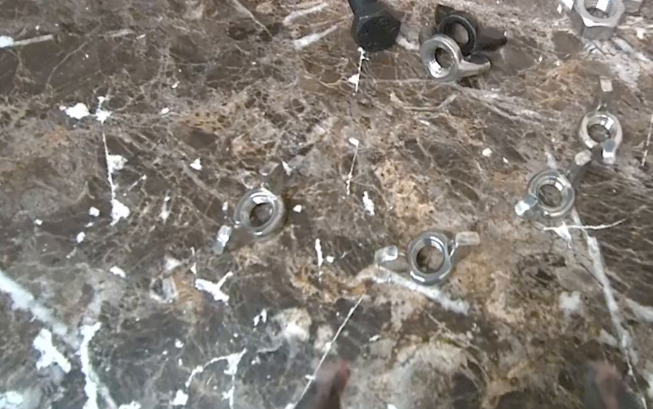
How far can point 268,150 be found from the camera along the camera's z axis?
0.238m

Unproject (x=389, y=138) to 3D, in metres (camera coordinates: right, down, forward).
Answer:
(0.029, -0.028, 0.224)

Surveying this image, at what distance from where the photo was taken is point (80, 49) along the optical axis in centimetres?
28.2

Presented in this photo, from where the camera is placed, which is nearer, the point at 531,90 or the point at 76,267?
the point at 531,90

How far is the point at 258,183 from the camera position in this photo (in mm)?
233

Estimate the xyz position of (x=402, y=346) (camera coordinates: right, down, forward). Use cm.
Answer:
(3.1, 5.0, 19.6)

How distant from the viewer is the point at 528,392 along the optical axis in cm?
18.0

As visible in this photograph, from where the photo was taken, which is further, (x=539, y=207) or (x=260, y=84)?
(x=260, y=84)

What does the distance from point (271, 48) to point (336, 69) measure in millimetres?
36

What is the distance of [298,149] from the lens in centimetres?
23.4

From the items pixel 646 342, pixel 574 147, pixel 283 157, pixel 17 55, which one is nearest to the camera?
pixel 646 342

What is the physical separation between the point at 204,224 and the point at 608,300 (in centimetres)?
17.0

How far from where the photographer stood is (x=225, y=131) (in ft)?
0.807

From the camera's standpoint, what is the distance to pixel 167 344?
22.1 cm

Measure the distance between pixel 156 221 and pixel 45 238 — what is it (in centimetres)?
4.5

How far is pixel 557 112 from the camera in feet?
0.683

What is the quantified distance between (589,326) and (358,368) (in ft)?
0.294

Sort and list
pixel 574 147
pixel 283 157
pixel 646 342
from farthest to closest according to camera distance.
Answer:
1. pixel 283 157
2. pixel 574 147
3. pixel 646 342

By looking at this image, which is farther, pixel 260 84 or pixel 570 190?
pixel 260 84

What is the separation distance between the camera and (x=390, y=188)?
8.55 inches

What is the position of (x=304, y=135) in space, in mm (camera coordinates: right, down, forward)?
(-9, -31, 236)

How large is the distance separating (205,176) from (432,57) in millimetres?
115

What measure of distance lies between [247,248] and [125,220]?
55 millimetres
